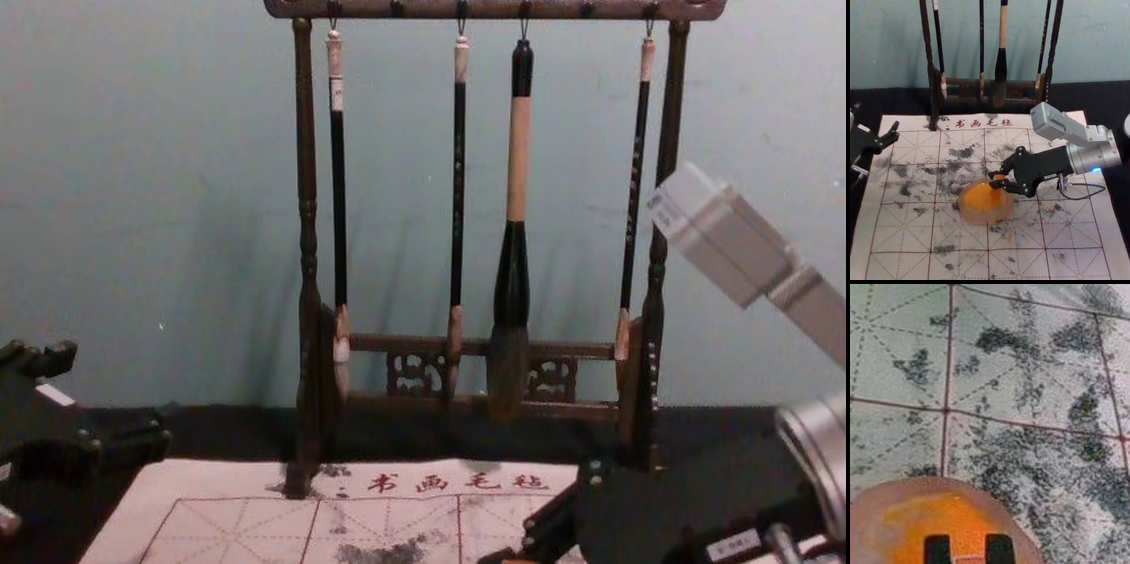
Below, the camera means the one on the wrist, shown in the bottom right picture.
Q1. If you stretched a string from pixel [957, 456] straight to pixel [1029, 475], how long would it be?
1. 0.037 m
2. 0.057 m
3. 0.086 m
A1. 1.

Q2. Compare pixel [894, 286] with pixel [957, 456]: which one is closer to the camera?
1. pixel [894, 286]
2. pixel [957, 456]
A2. 2.

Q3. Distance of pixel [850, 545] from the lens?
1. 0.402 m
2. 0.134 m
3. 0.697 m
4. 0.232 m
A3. 4.

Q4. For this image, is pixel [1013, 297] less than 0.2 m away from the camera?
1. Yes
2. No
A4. 2.

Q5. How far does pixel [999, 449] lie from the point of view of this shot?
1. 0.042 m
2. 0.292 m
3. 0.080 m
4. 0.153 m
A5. 2.

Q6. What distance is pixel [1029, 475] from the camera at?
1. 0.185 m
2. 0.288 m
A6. 2.

